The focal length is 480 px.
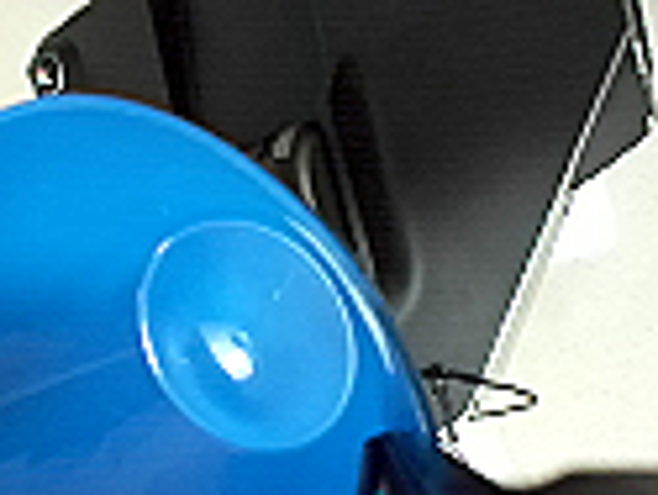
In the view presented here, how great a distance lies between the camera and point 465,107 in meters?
0.38

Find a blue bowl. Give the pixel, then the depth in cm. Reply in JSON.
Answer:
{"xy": [155, 302], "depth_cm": 18.3}

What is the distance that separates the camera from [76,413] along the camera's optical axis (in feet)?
0.57

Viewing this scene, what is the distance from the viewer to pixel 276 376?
17.0 cm

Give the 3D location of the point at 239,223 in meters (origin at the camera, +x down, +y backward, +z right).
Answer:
(-0.008, -0.162, -0.030)

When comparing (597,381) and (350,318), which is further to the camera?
(597,381)

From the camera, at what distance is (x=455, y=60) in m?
0.38

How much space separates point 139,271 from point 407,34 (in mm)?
311

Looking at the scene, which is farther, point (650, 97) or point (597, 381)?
point (597, 381)

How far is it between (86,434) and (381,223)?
28.7cm

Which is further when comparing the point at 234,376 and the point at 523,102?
the point at 523,102

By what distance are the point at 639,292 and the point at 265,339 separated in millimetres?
611

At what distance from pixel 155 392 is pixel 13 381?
48mm

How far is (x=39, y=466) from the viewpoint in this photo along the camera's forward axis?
164 mm

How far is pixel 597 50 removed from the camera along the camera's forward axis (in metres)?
0.33

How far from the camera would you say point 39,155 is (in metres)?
0.14

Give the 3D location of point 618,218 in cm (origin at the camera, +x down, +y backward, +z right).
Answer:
(-3.7, -60.5, 36.9)

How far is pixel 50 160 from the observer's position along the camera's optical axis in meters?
0.14
